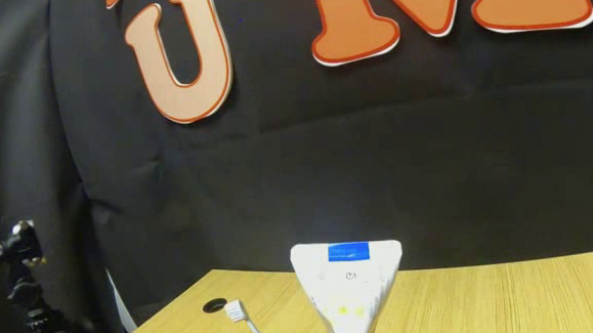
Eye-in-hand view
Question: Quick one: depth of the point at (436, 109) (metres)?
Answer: 0.398

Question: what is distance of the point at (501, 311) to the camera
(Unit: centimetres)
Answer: 33.6

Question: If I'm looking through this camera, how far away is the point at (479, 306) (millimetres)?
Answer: 366

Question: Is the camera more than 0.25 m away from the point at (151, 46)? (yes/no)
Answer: yes

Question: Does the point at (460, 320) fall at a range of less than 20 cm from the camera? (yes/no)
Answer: no

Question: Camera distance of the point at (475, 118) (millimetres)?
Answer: 376

